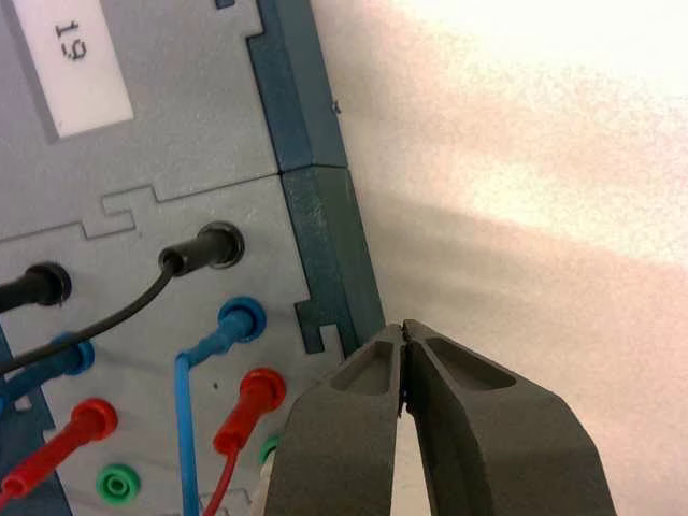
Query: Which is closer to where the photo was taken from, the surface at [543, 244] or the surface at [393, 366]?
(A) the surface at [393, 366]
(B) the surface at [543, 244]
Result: (A)
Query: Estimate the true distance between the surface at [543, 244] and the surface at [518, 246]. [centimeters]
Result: 1.1 cm
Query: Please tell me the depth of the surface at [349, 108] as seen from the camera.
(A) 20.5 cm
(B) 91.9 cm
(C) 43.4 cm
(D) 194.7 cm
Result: (A)
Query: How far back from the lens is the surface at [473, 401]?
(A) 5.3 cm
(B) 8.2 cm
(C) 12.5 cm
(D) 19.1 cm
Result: (B)
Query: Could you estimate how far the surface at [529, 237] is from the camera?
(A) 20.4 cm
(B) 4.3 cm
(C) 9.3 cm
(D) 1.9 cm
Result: (A)
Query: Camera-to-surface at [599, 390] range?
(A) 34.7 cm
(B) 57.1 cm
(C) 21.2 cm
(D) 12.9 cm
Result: (C)
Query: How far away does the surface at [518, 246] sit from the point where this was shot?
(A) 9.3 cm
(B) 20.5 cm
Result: (B)
